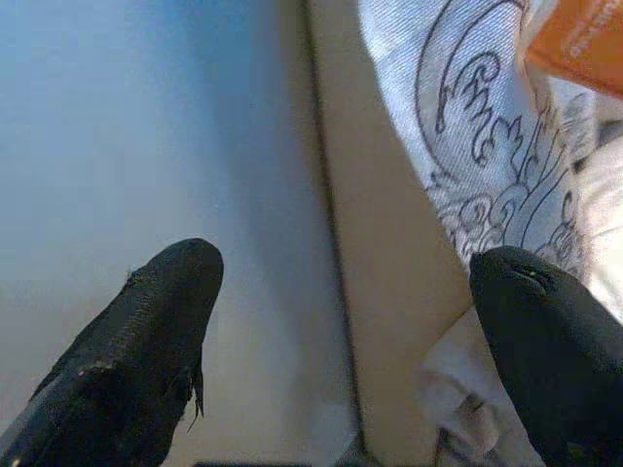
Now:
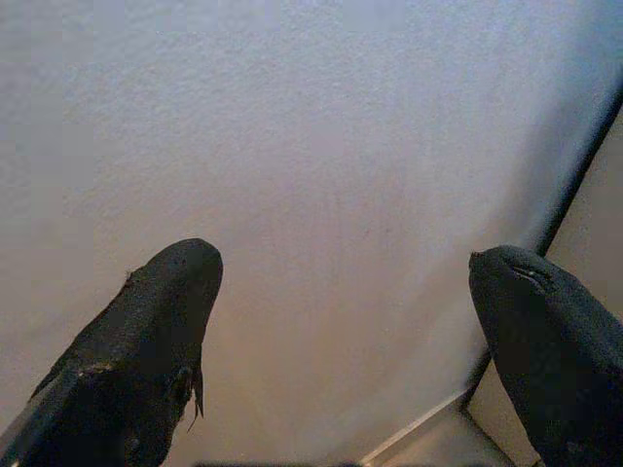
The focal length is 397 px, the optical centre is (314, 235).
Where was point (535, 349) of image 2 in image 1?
on the gripper
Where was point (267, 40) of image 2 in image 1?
out of view
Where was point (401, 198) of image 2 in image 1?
hidden
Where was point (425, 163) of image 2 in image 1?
hidden
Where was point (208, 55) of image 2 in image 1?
out of view
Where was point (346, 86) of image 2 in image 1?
out of view
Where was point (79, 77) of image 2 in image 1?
out of view
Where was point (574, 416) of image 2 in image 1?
on the gripper
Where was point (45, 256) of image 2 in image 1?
out of view
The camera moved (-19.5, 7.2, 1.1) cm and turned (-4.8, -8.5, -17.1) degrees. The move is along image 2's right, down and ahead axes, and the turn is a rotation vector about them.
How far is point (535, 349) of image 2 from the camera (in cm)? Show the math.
Same point in image 1: it moves with the camera, so can't triangulate
Depth ≈ 7.4 cm
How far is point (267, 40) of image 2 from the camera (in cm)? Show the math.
Same point in image 1: out of view, so can't triangulate
Depth ≈ 17.5 cm
